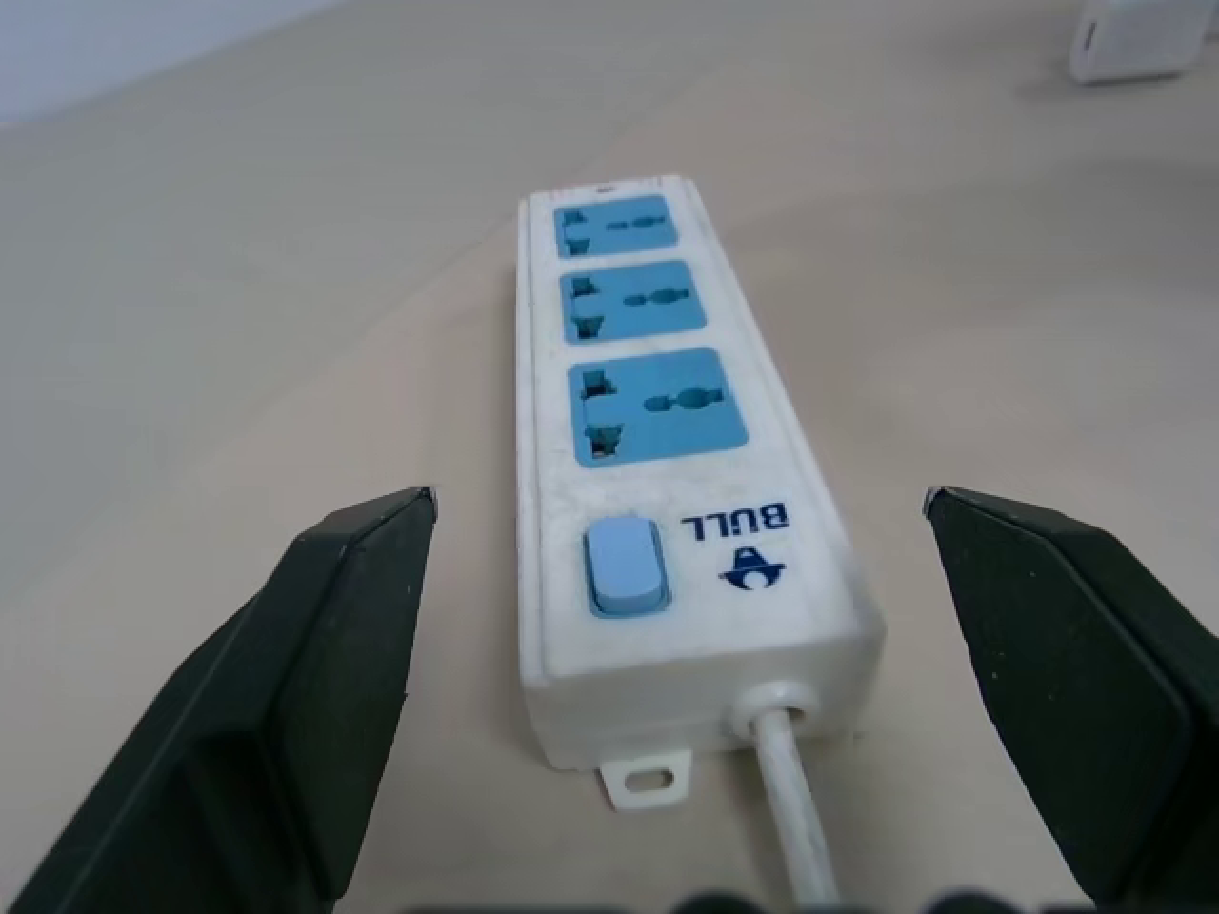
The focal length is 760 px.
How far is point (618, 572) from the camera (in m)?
0.127
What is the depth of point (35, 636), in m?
0.180
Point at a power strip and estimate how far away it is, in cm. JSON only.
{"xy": [696, 604], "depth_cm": 12.5}
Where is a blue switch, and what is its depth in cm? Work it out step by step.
Location: (629, 585)
Opposite edges: (587, 572), (662, 560)
Apparent size = √((662 - 587)² + (572 - 560)²) = 76 px
Physical size ≈ 1.3 cm
Depth = focal length · physical size / apparent size = 760 · 1.3 / 76 = 13.0 cm
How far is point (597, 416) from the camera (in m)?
0.162
